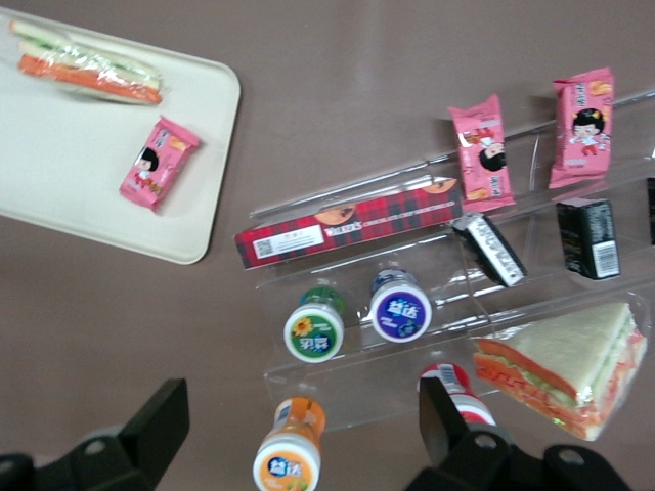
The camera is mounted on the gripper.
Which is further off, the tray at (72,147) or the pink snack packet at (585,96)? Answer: The tray.
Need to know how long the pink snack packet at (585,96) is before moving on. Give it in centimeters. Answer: 11.2 cm.
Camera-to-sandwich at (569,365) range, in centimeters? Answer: 28.6 cm.
